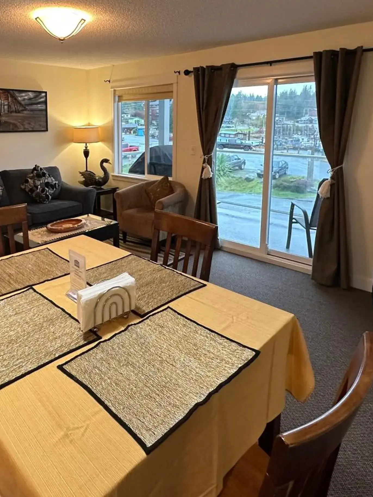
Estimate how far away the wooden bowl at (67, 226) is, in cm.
356.4
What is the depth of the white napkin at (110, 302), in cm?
141.0
